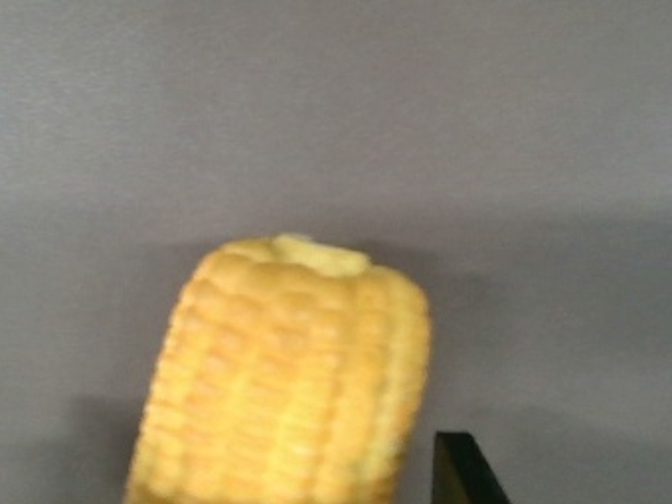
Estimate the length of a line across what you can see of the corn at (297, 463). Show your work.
Real span: about 4.9 cm
Opposite edges: (141, 425), (394, 488)
Span in the image = sqrt((394 - 141)^2 + (488 - 425)^2) = 261 px
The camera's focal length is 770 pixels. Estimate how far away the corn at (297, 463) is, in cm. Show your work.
Distance from the camera = focal length * real span / span in the image = 770 * 4.9 / 261 = 14.5 cm
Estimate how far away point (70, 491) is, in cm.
18.0
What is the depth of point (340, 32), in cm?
17.6
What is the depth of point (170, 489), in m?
0.139
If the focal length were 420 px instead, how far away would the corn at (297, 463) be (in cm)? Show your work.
Distance from the camera = focal length * real span / span in the image = 420 * 4.9 / 261 = 7.9 cm
